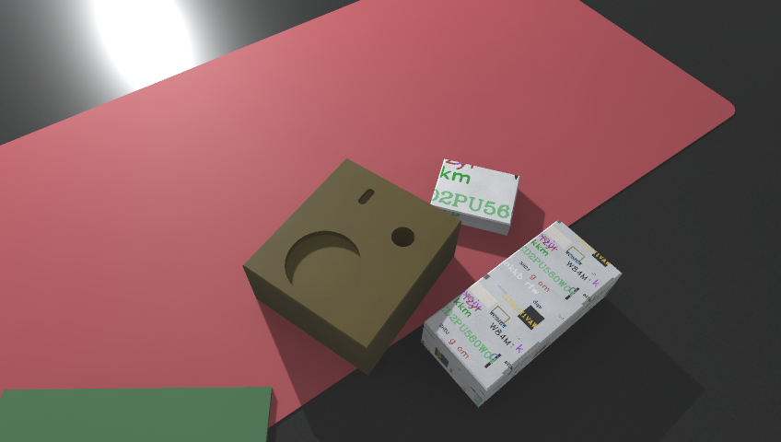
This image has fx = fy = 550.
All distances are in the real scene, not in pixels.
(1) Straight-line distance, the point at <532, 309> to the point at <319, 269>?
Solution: ~117 mm.
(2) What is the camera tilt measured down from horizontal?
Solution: ~56 degrees.
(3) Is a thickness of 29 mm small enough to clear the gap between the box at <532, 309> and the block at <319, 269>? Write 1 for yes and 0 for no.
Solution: 0
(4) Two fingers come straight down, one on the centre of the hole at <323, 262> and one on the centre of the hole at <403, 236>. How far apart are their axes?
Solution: ~47 mm.
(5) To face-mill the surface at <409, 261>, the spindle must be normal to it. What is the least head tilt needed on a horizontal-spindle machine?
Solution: ~90 degrees.
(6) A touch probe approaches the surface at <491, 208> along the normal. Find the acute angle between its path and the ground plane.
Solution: ~90 degrees.
